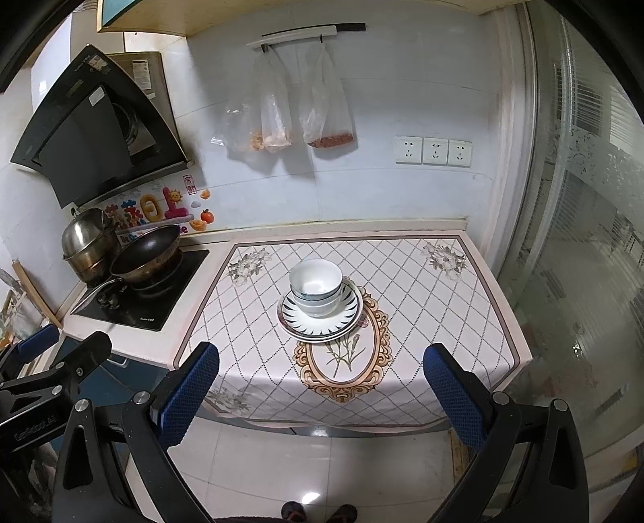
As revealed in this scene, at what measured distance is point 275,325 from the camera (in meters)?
0.601

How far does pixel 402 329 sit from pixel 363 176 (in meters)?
0.491

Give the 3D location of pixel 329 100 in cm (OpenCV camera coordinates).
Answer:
(2.4, -48.1, 56.9)

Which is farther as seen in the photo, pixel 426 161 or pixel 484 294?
pixel 426 161

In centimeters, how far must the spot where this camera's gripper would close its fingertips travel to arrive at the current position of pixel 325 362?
40.6

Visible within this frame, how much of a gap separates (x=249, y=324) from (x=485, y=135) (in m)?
0.922

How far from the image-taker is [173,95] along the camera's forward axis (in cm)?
56.4

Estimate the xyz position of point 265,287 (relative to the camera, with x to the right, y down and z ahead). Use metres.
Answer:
(-0.160, 0.039, 0.714)

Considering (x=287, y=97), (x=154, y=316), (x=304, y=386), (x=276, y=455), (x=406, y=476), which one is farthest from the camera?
(x=276, y=455)

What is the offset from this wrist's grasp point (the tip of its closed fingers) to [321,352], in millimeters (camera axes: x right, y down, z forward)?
(1, 135, 398)

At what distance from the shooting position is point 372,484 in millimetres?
800

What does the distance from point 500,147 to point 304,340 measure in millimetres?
772

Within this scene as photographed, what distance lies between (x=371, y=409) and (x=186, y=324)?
1.789 ft

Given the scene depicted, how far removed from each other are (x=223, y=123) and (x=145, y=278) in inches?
21.32

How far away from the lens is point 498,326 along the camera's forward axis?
49.9cm

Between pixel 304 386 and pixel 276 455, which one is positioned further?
pixel 276 455

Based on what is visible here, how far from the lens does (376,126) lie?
637 millimetres

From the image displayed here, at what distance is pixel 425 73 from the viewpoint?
49.5cm

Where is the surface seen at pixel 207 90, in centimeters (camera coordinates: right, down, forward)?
(-35.9, -57.9, 56.5)

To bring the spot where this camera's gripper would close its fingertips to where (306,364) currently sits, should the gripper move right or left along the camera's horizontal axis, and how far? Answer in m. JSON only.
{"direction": "left", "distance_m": 0.032}

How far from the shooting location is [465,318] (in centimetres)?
53.7

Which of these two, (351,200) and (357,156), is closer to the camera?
(357,156)

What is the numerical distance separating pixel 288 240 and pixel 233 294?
11.60 inches

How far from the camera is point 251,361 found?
52.2 cm

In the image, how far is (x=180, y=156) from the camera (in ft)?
2.109

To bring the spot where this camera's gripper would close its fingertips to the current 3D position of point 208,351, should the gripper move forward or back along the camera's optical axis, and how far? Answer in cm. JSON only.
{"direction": "back", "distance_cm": 2.8}

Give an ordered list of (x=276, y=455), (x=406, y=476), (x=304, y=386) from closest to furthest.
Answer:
(x=304, y=386) → (x=406, y=476) → (x=276, y=455)
